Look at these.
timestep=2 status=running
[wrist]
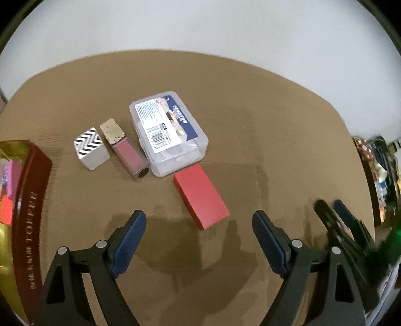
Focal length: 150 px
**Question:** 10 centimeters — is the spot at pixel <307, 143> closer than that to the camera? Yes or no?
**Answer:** No

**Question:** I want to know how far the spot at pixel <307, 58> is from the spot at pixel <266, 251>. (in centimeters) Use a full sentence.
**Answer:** The 3D distance between the spot at pixel <307, 58> and the spot at pixel <266, 251> comes to 48.3 centimeters.

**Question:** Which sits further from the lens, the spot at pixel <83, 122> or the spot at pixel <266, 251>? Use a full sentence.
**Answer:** As for the spot at pixel <266, 251> and the spot at pixel <83, 122>, the farther away is the spot at pixel <83, 122>.

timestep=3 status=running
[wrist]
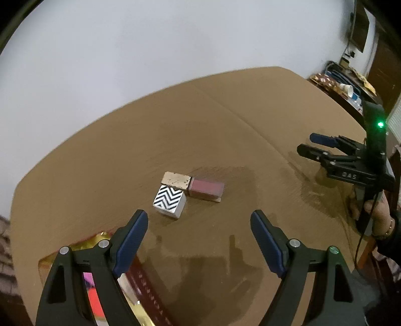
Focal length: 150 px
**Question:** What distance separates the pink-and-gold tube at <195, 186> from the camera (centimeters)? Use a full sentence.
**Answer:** Looking through the camera, the pink-and-gold tube at <195, 186> is about 19.6 centimeters away.

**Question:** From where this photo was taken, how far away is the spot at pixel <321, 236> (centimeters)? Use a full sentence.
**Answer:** The spot at pixel <321, 236> has a depth from the camera of 16.5 centimeters.

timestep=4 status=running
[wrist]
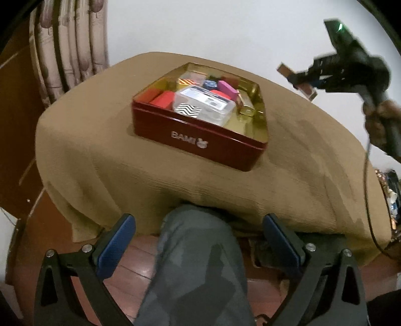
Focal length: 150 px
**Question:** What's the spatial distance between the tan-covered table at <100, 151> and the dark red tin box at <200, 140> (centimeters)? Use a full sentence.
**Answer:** The real-world distance between the tan-covered table at <100, 151> and the dark red tin box at <200, 140> is approximately 14.0 centimeters.

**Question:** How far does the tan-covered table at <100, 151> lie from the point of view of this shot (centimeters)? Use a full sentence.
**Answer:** The camera sees the tan-covered table at <100, 151> at a depth of 18.4 centimeters.

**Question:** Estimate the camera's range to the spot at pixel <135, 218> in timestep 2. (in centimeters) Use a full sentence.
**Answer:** The spot at pixel <135, 218> in timestep 2 sits 9.0 centimeters from the camera.

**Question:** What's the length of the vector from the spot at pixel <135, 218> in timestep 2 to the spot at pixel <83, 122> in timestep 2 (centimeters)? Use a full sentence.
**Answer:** The vector from the spot at pixel <135, 218> in timestep 2 to the spot at pixel <83, 122> in timestep 2 has a length of 18.8 centimeters.

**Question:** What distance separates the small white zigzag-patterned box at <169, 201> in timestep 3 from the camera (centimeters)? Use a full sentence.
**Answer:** The small white zigzag-patterned box at <169, 201> in timestep 3 appears at a camera distance of 17.9 centimeters.

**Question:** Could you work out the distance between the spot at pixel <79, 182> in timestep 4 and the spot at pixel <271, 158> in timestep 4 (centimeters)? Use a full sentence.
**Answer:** The distance from the spot at pixel <79, 182> in timestep 4 to the spot at pixel <271, 158> in timestep 4 is 37.2 centimeters.

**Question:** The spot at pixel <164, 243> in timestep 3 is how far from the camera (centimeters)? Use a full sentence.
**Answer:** Relative to the camera, the spot at pixel <164, 243> in timestep 3 sits at a depth of 17.7 centimeters.

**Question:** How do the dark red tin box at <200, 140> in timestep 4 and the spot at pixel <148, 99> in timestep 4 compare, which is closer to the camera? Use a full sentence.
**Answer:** Comparing the dark red tin box at <200, 140> in timestep 4 and the spot at pixel <148, 99> in timestep 4, the smaller distance from the camera belongs to the dark red tin box at <200, 140> in timestep 4.

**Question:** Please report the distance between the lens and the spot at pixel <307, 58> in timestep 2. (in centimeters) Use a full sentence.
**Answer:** From the look of it, the spot at pixel <307, 58> in timestep 2 is 26.8 centimeters from the camera.

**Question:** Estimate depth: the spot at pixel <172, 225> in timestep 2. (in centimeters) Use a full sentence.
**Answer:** The spot at pixel <172, 225> in timestep 2 has a depth from the camera of 14.9 centimeters.

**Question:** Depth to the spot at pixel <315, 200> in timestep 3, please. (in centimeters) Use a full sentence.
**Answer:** The distance from the camera to the spot at pixel <315, 200> in timestep 3 is 19.7 centimeters.

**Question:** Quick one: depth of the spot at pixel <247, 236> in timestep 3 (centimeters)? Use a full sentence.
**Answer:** The camera is separated from the spot at pixel <247, 236> in timestep 3 by 17.8 centimeters.

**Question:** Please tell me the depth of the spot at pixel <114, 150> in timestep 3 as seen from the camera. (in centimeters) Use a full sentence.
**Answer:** Along the camera's viewing axis, the spot at pixel <114, 150> in timestep 3 is 26.2 centimeters out.

